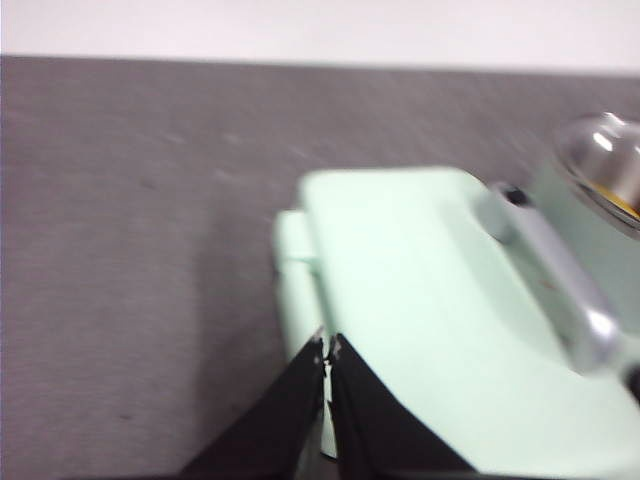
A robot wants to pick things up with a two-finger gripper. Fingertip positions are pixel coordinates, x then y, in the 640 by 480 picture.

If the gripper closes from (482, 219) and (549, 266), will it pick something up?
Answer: No

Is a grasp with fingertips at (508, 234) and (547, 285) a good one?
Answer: No

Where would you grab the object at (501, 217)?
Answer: [[497, 276], [627, 338]]

